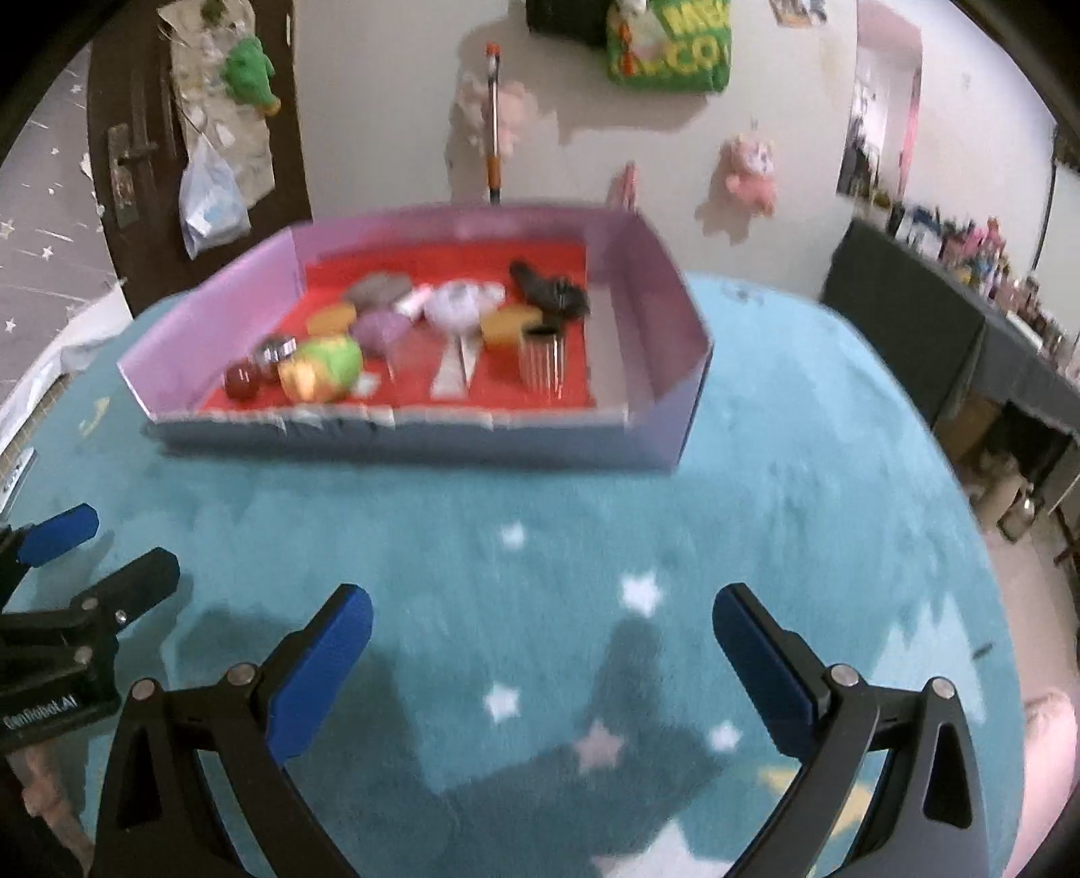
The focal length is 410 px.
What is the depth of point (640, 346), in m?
0.249
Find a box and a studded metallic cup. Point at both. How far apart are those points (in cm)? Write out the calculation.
Box: pixel (215, 315), depth: about 22.1 cm
Studded metallic cup: pixel (541, 348), depth: about 19.3 cm
Gap across the image: about 24.9 cm
Depth gap = 22.1 - 19.3 = 2.8 cm
Straight-line distance = sqrt(gap across the image^2 + depth gap^2) = sqrt(24.9^2 + 2.8^2) = 25.1 cm
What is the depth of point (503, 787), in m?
0.097
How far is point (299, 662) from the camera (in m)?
0.068
